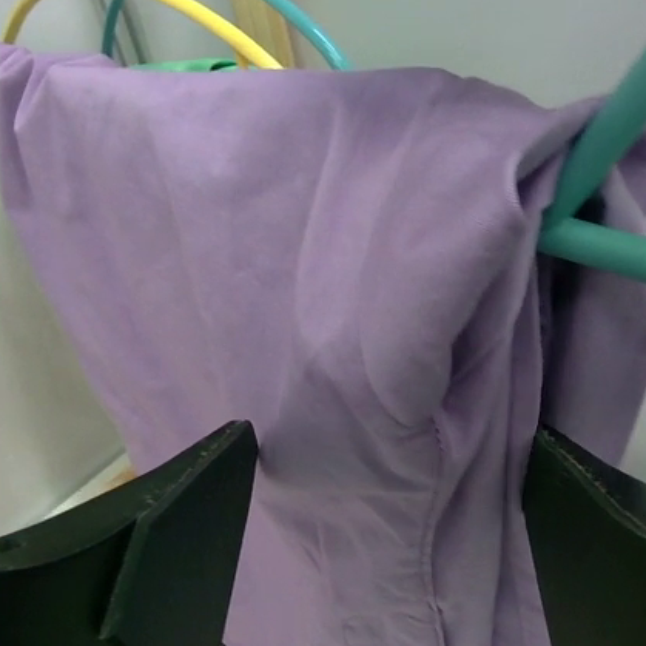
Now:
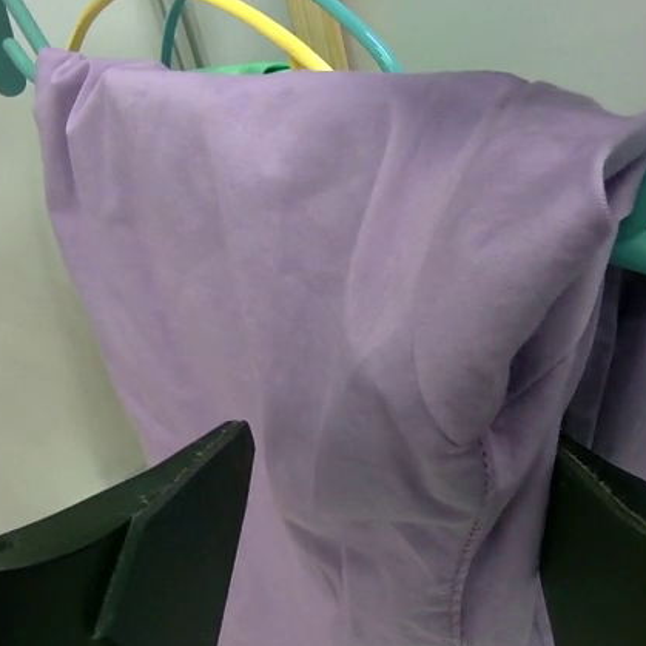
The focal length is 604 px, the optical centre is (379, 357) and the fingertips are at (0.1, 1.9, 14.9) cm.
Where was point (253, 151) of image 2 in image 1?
[201, 151]
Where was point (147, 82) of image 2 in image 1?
[92, 79]
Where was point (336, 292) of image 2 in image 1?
[287, 287]
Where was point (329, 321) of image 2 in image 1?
[281, 315]
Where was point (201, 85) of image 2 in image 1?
[146, 83]
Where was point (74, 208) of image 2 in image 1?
[30, 206]
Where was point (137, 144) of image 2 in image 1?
[87, 142]
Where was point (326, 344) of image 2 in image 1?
[280, 337]
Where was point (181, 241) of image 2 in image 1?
[137, 237]
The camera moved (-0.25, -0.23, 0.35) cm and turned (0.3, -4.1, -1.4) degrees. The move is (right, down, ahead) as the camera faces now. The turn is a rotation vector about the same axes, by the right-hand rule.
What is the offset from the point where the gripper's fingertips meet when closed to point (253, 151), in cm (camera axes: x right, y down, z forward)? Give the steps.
In image 1: (201, 151)
Lens distortion: small
Corrected for the turn = (201, 151) rotated by (-0.3, 4.1, 1.4) degrees = (252, 154)
Shift in y = 154 - 151 = 3 px, too small to triangulate
Estimated depth: about 13.9 cm
Right of the camera = (x - centre x) * depth / focal length = (253 - 379) * 13.9 / 604 = -2.9 cm
Down from the camera = (y - centre y) * depth / focal length = (151 - 357) * 13.9 / 604 = -4.7 cm
From the fingertips = (right, down, depth) - fingertips = (-2.9, -4.7, 13.9) - (0.1, 1.9, 14.9) = (-3.0, -6.6, -1.0) cm
Between the fingers? no
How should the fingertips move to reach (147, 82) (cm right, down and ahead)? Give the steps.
In image 1: (92, 79)
Lens distortion: small
Corrected for the turn = (92, 79) rotated by (-0.3, 4.1, 1.4) degrees = (150, 85)
Shift in x = 150 - 147 = 3 px, too small to triangulate
Estimated depth: about 17.5 cm
Right of the camera: about -6.8 cm
Down from the camera: about -8.1 cm
From the fingertips = (right, down, depth) - fingertips = (-6.8, -8.1, 17.5) - (0.1, 1.9, 14.9) = (-6.9, -10.0, 2.6) cm
Between the fingers? no
